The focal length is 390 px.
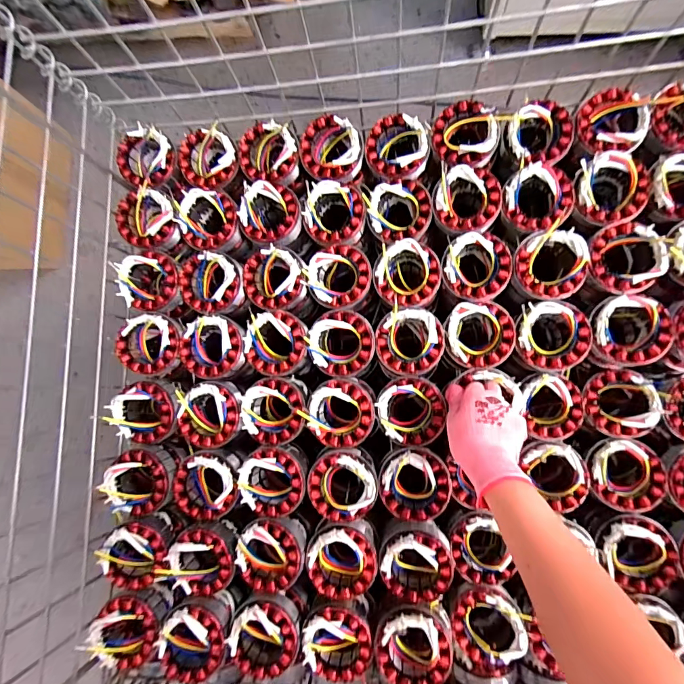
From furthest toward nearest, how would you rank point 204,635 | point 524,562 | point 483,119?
point 483,119 → point 204,635 → point 524,562

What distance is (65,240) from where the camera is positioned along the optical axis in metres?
0.468

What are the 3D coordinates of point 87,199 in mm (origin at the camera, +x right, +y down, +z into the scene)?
(-328, -183, 506)

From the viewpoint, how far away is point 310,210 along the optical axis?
1.744ft

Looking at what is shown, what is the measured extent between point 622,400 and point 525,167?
354mm

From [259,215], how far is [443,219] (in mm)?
265

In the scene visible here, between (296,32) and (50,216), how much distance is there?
0.942 m

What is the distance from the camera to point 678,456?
1.594ft

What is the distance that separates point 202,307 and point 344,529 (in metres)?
0.344

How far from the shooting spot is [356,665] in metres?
0.459

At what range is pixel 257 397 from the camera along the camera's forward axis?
513mm

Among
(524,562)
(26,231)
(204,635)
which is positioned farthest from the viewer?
(204,635)

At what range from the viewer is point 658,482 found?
48.1 centimetres

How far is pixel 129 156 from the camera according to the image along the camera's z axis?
0.564 meters

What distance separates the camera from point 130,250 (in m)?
0.564

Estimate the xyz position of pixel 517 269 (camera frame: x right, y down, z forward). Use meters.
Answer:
(0.223, -0.092, 0.498)

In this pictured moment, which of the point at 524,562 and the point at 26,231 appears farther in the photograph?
the point at 26,231

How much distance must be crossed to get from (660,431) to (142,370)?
2.297 ft

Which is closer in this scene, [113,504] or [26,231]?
[26,231]

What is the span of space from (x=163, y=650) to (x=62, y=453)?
0.266 m

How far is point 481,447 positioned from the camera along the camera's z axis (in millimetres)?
400

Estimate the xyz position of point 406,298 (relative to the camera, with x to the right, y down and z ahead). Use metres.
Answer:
(0.084, -0.057, 0.512)
